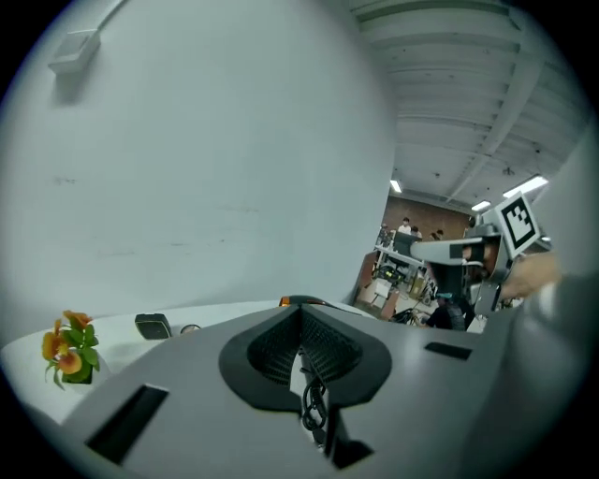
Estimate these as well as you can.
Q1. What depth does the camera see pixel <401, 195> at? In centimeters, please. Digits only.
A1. 413.9

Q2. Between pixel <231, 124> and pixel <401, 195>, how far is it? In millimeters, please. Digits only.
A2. 5460

